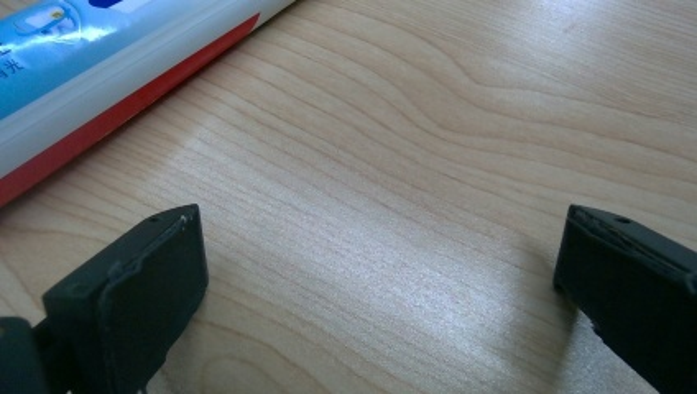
### Find the toothpaste tube. Give the pixel, then the depth in centimetres.
(106, 56), 10 centimeters

### How far is the point at (92, 166) from me, looking through this camera, in centimetres? Roughly is fine. Digits only.
11

### Where along the depth axis is the point at (411, 156), counting from the camera, in centimetres? Roughly is fine. Digits only.
12

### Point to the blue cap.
No blue cap visible

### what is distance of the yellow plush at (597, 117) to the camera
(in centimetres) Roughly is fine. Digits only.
Not in the image

